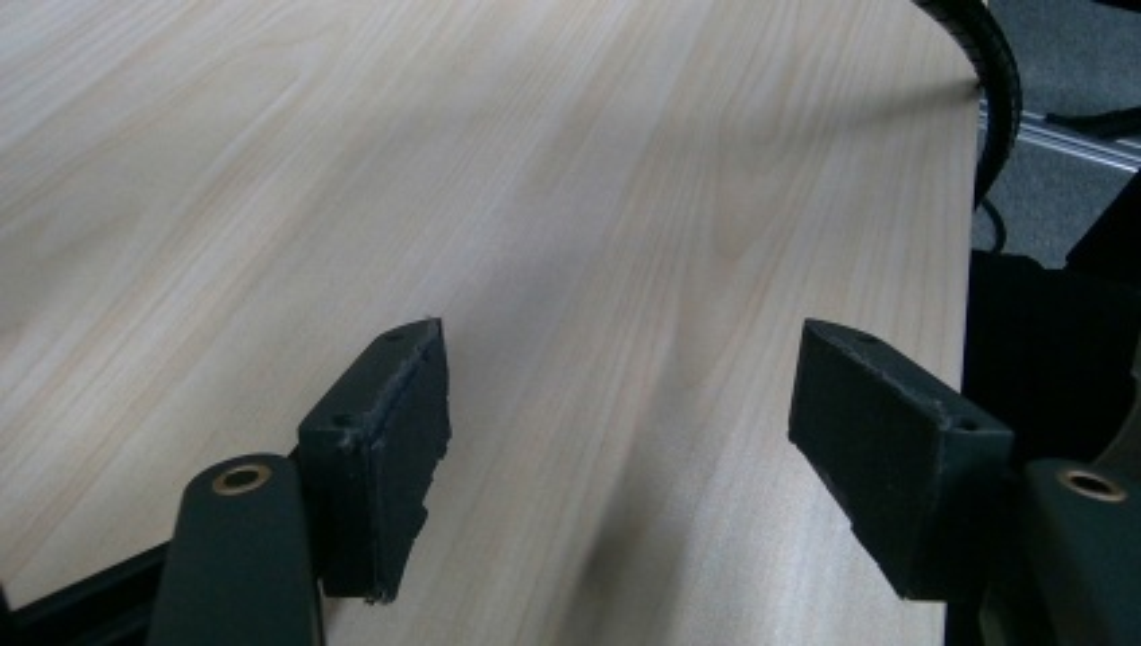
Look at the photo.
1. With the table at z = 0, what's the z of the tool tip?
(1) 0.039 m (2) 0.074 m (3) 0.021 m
1
